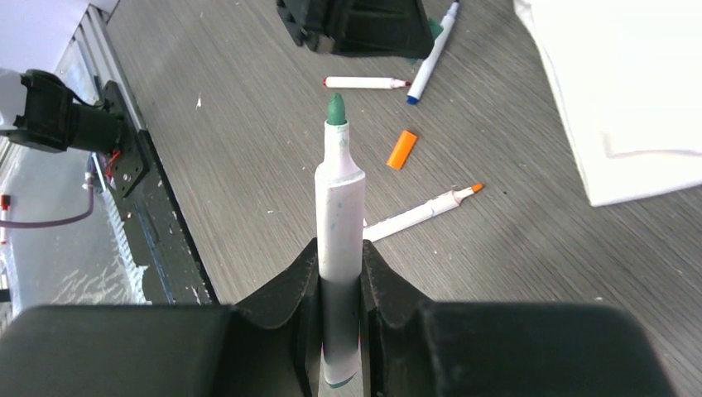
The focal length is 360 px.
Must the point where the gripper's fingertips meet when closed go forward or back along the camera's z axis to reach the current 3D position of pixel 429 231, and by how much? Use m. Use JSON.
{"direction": "forward", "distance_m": 0.122}

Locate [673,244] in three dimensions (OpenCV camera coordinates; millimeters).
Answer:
(182, 23, 197)

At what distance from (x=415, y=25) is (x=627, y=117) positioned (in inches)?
4.97

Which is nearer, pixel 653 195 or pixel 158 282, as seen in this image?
pixel 653 195

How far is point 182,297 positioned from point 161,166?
0.599 ft

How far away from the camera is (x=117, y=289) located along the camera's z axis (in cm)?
49.3

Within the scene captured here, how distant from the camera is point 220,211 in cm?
40.1

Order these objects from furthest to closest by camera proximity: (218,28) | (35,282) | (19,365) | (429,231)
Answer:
(35,282), (218,28), (429,231), (19,365)

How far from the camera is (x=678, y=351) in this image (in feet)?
0.63

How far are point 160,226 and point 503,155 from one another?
1.353 feet

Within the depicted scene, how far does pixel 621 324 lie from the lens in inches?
1.29

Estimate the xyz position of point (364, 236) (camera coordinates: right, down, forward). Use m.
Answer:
(0.015, 0.027, 0.292)

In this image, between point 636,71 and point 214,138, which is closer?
point 636,71

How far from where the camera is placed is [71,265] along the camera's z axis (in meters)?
0.58

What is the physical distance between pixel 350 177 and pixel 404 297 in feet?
0.11

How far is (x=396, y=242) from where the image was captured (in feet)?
0.93

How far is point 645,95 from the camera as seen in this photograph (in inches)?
7.29

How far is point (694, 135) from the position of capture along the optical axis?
17.8 centimetres

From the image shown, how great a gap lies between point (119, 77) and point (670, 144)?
0.67 meters

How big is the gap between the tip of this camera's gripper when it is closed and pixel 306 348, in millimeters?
74

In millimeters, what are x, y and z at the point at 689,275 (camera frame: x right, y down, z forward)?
(186, 40, 192)

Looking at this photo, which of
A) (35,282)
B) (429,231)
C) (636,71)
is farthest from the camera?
(35,282)

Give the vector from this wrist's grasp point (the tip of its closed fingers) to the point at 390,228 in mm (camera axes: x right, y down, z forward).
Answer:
(37, 2, 132)

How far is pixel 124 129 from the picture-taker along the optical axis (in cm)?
51.6

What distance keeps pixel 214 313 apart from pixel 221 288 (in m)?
0.38

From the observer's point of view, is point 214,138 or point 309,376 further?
point 214,138

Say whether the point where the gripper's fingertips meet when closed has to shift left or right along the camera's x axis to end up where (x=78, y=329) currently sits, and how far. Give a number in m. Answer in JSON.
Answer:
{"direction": "left", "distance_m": 0.022}
